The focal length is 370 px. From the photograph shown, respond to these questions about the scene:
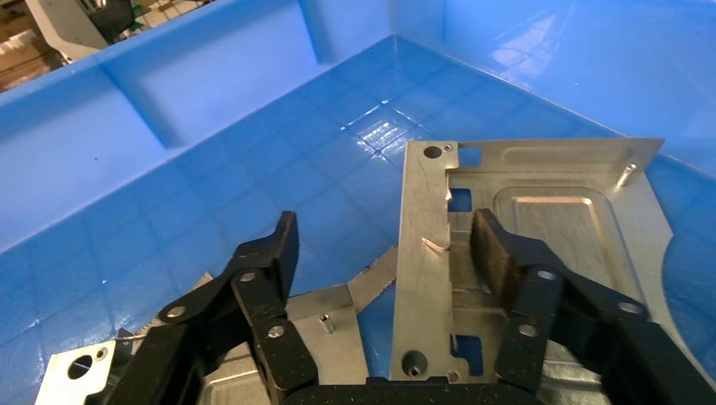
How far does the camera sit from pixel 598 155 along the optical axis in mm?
191
